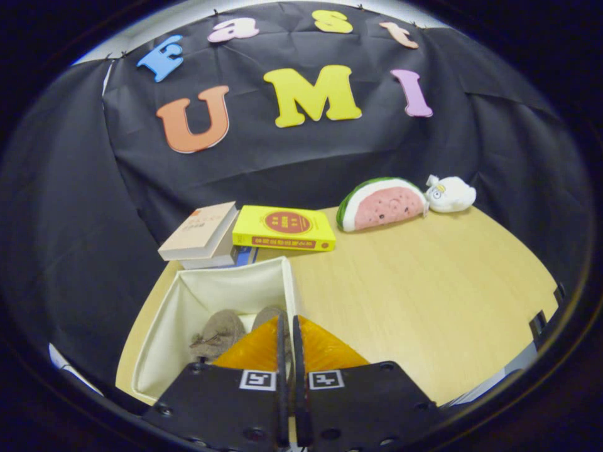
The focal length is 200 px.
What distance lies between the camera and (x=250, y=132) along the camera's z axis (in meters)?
0.71

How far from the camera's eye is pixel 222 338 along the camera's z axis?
0.25m

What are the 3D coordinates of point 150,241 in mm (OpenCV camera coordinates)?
(-767, 86, 817)

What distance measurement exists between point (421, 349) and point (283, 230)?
0.44 metres

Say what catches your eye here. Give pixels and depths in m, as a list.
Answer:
- tan book (199,233): 0.488 m
- watermelon plush (383,204): 0.536 m
- small white plush (451,193): 0.528 m
- white fabric storage box (181,313): 0.251 m
- yellow book (283,228): 0.519 m

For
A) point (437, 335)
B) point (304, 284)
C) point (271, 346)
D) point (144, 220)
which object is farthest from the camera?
point (144, 220)

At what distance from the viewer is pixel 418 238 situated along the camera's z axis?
501 mm

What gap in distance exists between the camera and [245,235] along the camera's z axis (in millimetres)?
479

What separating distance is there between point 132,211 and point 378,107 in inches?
48.94

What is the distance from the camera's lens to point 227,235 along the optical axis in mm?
517

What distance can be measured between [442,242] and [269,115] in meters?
0.79

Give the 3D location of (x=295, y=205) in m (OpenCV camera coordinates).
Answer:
(-0.025, -0.099, 0.856)

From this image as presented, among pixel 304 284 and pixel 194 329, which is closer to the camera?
pixel 194 329

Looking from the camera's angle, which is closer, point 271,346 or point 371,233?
point 271,346

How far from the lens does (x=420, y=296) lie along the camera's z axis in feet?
1.08

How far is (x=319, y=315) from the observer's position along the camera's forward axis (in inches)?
13.47

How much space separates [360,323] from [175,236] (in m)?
0.53

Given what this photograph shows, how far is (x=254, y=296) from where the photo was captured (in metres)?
0.30
